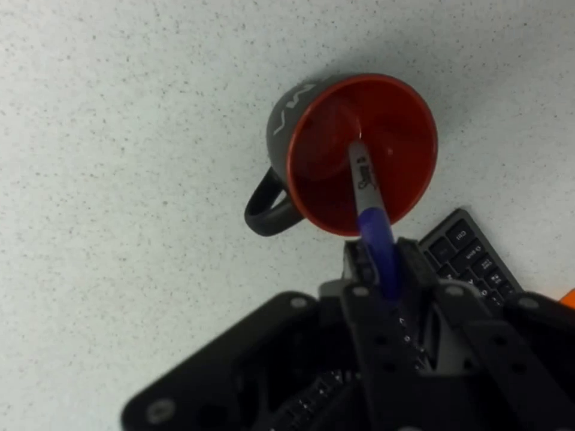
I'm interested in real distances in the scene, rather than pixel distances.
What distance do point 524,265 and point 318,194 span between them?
257mm

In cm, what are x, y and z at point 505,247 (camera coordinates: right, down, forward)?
(20.3, 3.0, 40.4)

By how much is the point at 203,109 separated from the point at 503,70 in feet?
0.766

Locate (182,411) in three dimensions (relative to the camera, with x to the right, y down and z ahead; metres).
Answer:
(-0.020, 0.038, 0.085)

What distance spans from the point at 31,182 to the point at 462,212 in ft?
1.056

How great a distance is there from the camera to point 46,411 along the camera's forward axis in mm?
336

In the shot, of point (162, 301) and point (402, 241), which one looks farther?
point (162, 301)

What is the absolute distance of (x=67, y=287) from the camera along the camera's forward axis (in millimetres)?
307

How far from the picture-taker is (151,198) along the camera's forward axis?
30.1cm

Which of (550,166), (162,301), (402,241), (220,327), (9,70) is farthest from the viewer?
(550,166)

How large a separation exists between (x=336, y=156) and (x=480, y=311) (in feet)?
0.670

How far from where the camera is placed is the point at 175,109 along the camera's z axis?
0.285 meters

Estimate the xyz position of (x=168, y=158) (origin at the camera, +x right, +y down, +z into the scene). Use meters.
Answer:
(-0.079, -0.038, 0.295)

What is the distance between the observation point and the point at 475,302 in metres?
0.122

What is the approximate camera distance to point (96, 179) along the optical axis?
0.287 meters

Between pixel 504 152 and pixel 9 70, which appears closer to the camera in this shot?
pixel 9 70

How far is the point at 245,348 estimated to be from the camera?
10.2cm

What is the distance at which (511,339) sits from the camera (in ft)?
0.318

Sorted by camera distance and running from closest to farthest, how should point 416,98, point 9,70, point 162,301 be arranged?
point 416,98, point 9,70, point 162,301

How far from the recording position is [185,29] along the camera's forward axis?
27.0cm

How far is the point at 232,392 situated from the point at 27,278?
262mm

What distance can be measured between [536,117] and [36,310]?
1.352 ft

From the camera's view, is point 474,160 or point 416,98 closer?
point 416,98
